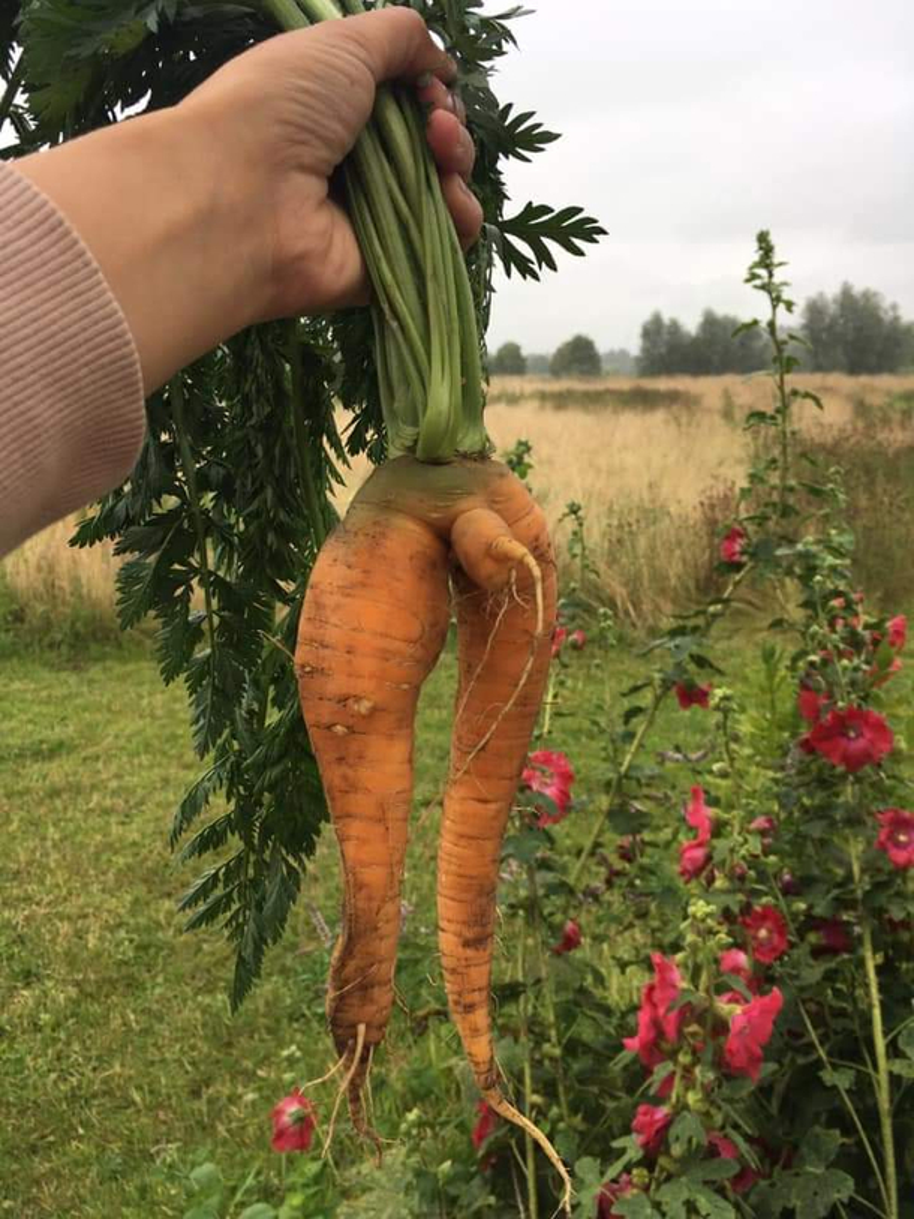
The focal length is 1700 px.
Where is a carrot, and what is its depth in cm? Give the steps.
Pixel: (379, 703)
Edges: (373, 1135), (439, 470)
Size in the image = √((439 - 373)² + (1135 - 470)²) = 668 px
Physical size ≈ 18.5 cm
Distance from the camera = focal length × physical size / size in the image = 1700 × 18.5 / 668 = 47.1 cm
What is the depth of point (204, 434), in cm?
50.3
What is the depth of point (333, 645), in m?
0.46
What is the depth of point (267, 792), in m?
0.50
